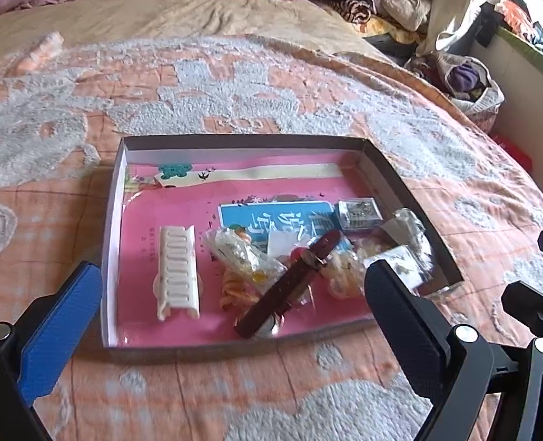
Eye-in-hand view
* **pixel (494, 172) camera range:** 47.7 cm.
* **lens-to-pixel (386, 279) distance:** 9.8 cm.
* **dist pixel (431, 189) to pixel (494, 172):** 19.8 cm.
